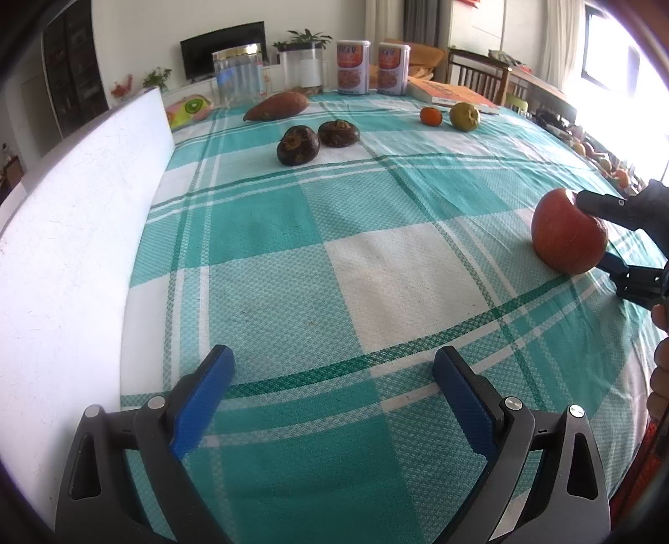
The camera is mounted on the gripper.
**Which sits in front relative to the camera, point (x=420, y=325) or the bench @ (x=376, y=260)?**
point (x=420, y=325)

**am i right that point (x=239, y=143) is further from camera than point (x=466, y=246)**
yes

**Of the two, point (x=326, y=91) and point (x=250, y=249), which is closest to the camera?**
point (x=250, y=249)

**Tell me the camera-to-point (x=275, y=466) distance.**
8.3 centimeters

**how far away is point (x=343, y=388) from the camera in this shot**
10.4 centimeters

